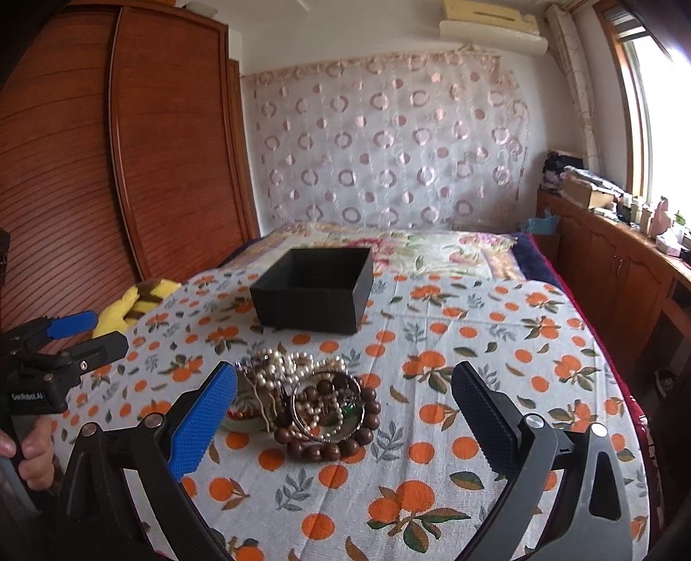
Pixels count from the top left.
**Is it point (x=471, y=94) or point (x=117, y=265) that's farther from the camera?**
point (x=471, y=94)

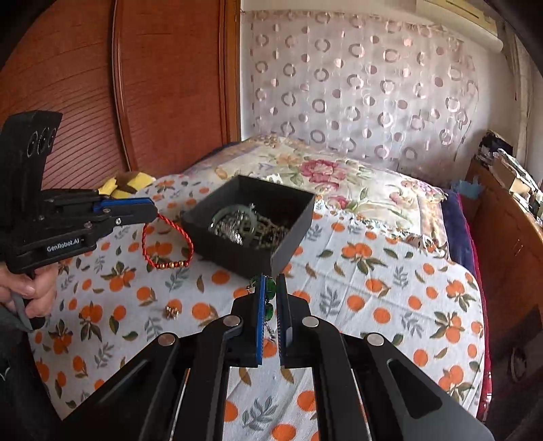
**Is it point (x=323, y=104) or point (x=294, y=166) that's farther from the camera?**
point (x=323, y=104)

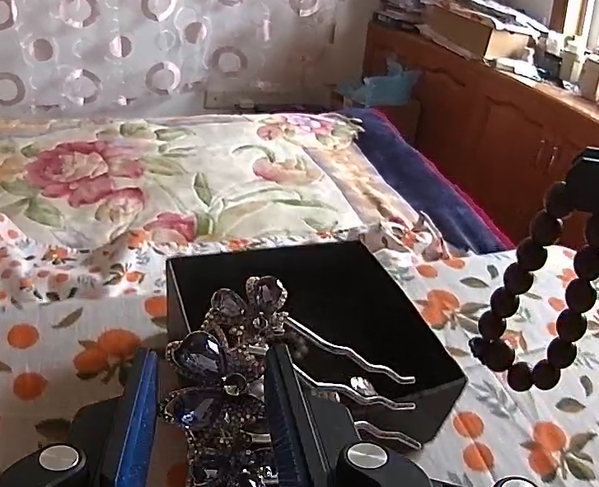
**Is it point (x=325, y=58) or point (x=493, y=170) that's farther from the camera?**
point (x=325, y=58)

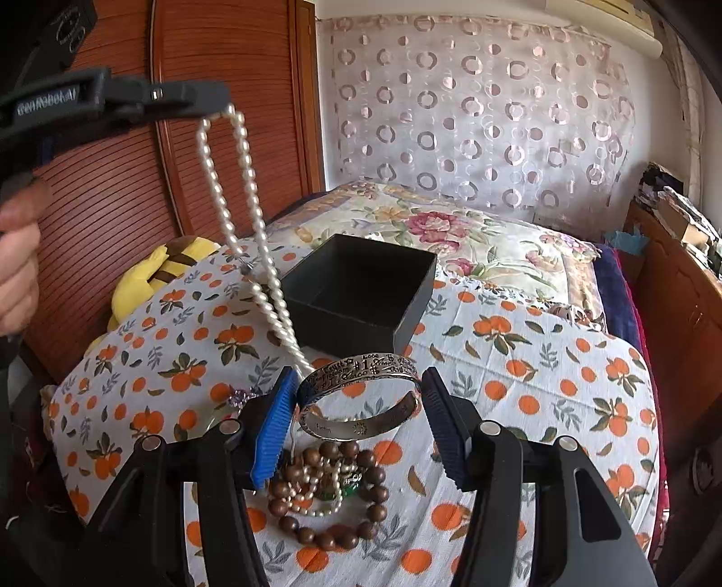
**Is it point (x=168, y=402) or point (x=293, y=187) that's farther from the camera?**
point (x=293, y=187)

